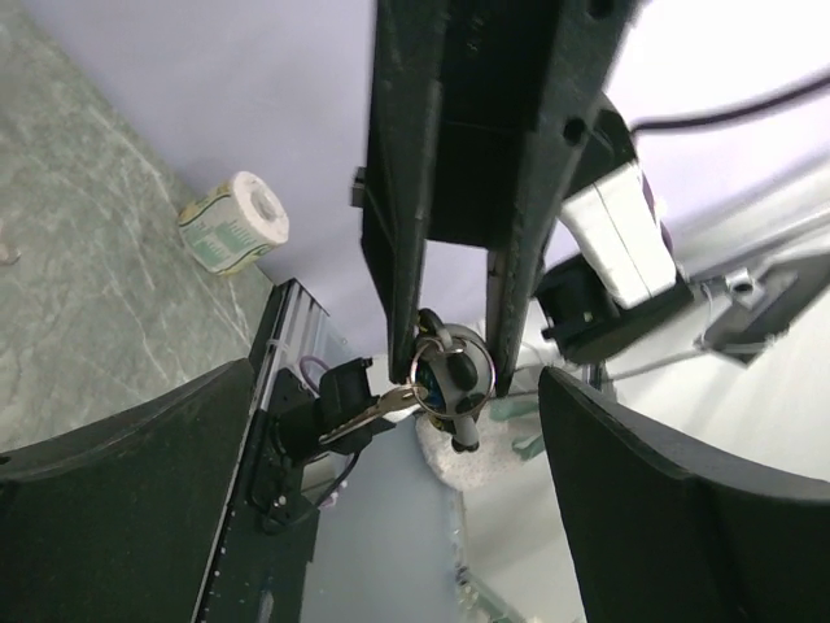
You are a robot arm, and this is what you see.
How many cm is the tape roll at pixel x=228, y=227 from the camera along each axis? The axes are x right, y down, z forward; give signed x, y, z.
(-21.4, -10.1, 58.7)

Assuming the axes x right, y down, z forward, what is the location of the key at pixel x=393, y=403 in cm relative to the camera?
(-2.0, 8.9, 51.3)

